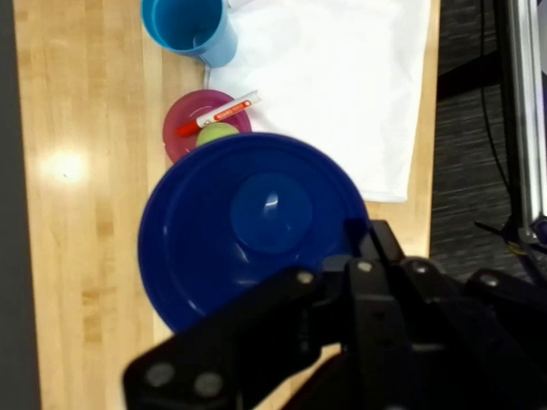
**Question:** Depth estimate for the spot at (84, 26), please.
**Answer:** 60.2 centimetres

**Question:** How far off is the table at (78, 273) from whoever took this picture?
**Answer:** 64.6 centimetres

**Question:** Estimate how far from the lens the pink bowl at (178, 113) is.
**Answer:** 56.3 centimetres

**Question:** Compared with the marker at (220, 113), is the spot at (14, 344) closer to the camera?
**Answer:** no

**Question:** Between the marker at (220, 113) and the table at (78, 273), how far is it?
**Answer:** 33.3 centimetres

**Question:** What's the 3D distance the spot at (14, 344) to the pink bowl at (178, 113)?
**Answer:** 139.9 centimetres

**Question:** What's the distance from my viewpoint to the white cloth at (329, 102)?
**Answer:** 59.2 centimetres

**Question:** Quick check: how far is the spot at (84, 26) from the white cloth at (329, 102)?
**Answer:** 36.0 centimetres

